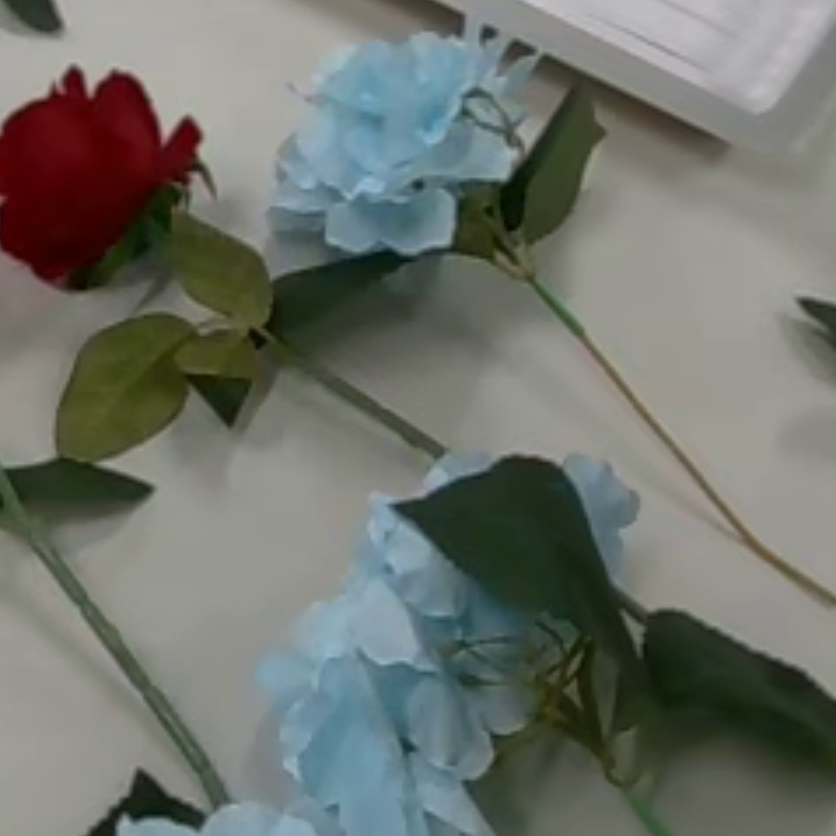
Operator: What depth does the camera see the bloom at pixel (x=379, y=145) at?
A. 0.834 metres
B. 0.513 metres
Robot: B. 0.513 metres
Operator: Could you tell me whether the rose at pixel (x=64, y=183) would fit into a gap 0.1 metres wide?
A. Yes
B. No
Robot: A. Yes
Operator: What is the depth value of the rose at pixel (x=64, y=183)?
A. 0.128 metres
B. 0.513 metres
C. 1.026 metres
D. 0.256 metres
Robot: B. 0.513 metres
